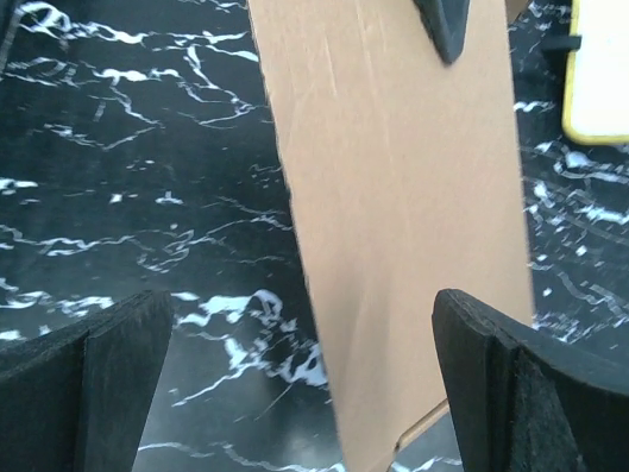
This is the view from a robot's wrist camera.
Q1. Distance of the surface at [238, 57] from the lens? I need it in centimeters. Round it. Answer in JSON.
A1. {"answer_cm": 37}

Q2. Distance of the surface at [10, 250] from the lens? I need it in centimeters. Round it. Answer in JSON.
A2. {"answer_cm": 30}

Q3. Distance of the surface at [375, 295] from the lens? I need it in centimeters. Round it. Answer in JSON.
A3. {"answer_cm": 19}

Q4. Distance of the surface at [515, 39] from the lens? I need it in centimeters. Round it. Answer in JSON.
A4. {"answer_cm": 42}

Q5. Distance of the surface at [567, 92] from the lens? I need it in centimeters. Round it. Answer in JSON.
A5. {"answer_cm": 37}

